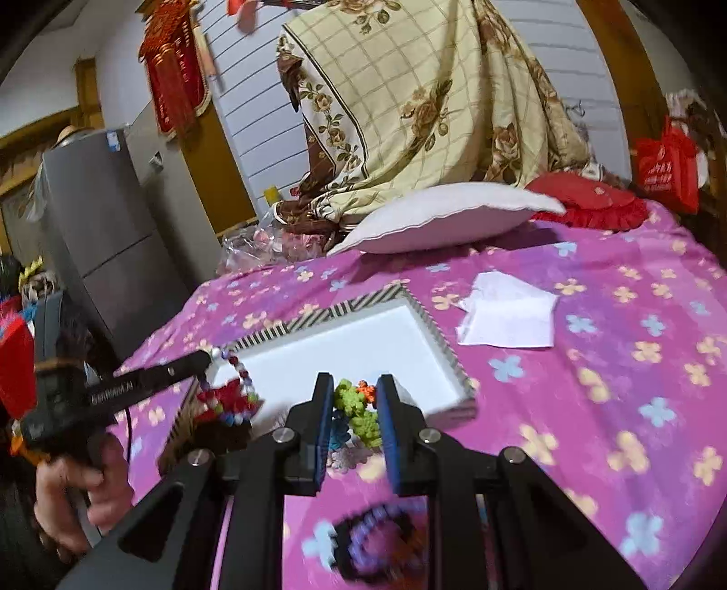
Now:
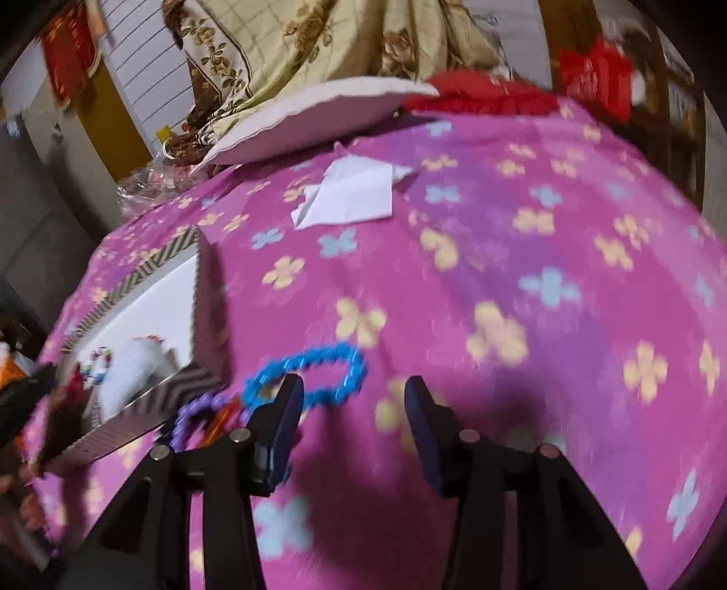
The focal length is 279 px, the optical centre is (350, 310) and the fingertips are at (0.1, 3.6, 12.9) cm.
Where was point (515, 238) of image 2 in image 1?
[636, 369]
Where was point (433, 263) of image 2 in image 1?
[587, 395]
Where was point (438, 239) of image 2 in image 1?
[595, 378]
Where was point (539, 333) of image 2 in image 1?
[650, 447]
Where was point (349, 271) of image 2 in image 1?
[520, 395]
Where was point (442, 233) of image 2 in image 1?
[594, 370]
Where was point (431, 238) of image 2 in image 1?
[589, 376]
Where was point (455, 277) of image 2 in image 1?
[603, 408]
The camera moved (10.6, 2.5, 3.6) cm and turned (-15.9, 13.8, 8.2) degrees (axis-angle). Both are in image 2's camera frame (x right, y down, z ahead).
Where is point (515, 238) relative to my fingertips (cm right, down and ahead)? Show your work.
In image 1: (636, 369)
Lens distortion: too large to triangulate
Depth ~ 18.9 cm
Right of the camera ~ 13.2 cm
Down from the camera ~ -5.7 cm
Offset = (right, down, depth) - fingertips = (13.2, -5.7, 18.9) - (0.1, 3.6, 12.9) = (13.1, -9.3, 6.0) cm
Between the fingers? no
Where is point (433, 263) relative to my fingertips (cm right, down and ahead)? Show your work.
In image 1: (587, 395)
Lens distortion: too large to triangulate
Depth ~ 18.5 cm
Right of the camera ~ 5.7 cm
Down from the camera ~ -3.2 cm
Offset = (right, down, depth) - fingertips = (5.7, -3.2, 18.5) - (0.1, 3.6, 12.9) = (5.6, -6.8, 5.6) cm
Between the fingers? no
